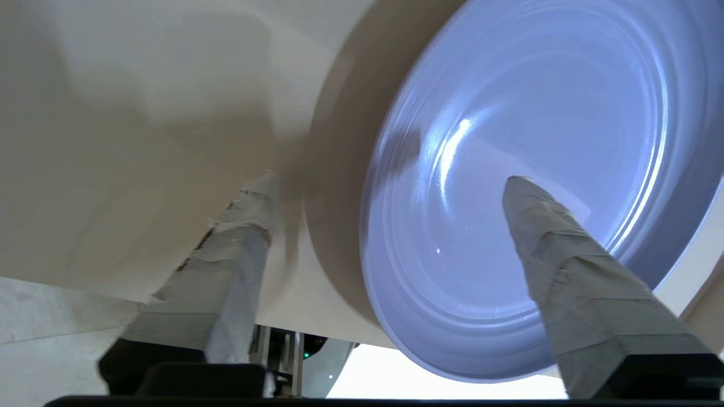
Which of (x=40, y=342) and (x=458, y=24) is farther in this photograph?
(x=40, y=342)

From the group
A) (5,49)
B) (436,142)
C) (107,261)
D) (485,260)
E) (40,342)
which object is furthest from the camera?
(40,342)

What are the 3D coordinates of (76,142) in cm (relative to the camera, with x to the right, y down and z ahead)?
(-8.3, -1.9, 10.5)

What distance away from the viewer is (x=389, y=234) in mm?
147

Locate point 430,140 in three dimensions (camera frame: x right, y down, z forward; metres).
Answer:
(0.026, -0.027, 0.144)

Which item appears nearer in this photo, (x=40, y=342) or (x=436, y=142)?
(x=436, y=142)

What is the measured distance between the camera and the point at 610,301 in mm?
80

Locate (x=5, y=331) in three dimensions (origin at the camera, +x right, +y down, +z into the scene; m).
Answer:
(-0.942, 0.321, 0.957)

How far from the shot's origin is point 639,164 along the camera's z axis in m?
0.20

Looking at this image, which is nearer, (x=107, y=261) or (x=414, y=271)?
(x=107, y=261)

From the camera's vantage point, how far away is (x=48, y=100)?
99mm

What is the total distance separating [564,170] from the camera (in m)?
0.18

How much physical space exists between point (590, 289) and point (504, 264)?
0.11m

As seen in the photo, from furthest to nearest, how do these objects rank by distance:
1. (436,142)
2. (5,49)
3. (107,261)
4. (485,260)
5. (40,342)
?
(40,342) > (485,260) > (436,142) > (107,261) > (5,49)

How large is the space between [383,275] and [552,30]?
120 mm

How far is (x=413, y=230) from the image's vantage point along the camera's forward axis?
154 millimetres

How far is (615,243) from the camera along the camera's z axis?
0.20 m

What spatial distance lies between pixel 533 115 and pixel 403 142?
0.07 m

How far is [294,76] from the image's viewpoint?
0.389 ft

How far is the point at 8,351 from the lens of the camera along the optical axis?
0.98 meters

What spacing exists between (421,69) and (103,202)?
0.367 ft

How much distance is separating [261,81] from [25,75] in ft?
0.20

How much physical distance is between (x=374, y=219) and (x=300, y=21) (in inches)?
2.75
